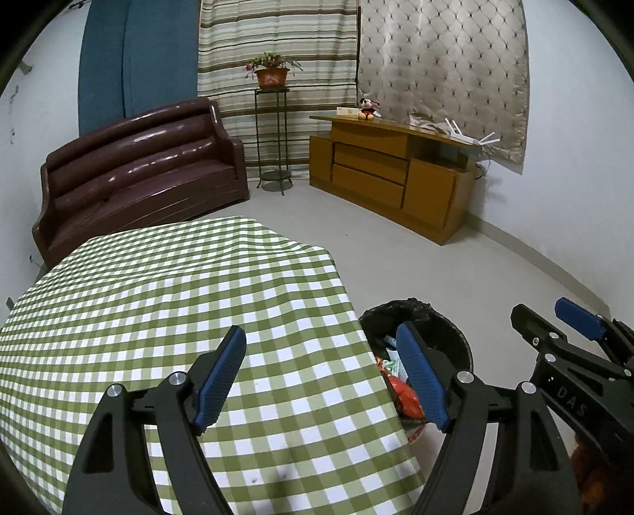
<question>Distance from camera to the spot at pixel (362, 266): does it exceed 300 cm?</question>
<answer>no</answer>
<question>Distance from camera to the spot at pixel (323, 255): does it exceed 20 cm?</question>
<answer>yes</answer>
<question>Distance from camera to the spot at pixel (186, 176): does it exceed 60 cm?</question>
<answer>yes</answer>
<question>Distance from camera to the spot at pixel (520, 218): does it exceed 300 cm?</question>
<answer>no</answer>
<question>Distance from camera to the spot at pixel (381, 378): does it exceed 46 cm?</question>
<answer>no</answer>
